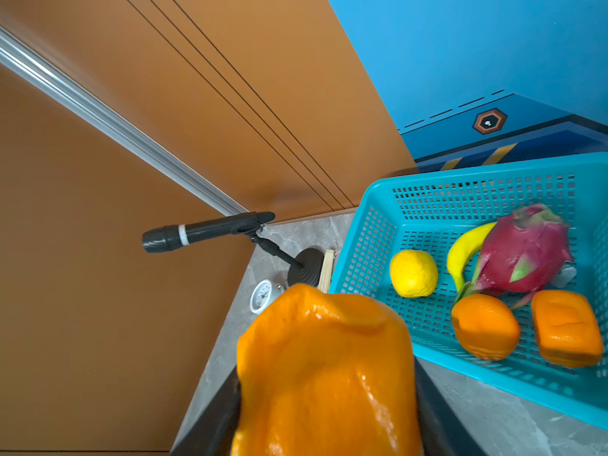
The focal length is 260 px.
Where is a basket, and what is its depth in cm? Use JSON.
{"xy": [417, 211], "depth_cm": 49.3}
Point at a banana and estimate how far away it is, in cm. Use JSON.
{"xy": [467, 244], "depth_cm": 40.3}
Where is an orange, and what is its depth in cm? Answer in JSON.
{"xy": [485, 323], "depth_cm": 31.4}
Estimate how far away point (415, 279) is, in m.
0.393
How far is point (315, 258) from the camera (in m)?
0.631
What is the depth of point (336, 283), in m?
0.436
